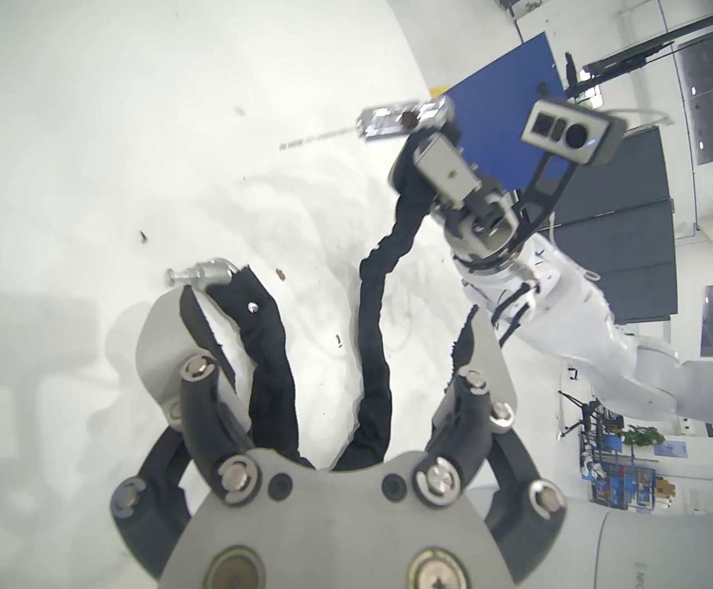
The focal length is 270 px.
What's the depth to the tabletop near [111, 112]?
5.7 inches
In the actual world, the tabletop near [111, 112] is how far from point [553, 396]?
192.5 inches
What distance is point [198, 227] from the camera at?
6.8 inches
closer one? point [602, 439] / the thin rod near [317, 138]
the thin rod near [317, 138]
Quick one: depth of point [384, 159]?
13.8 inches
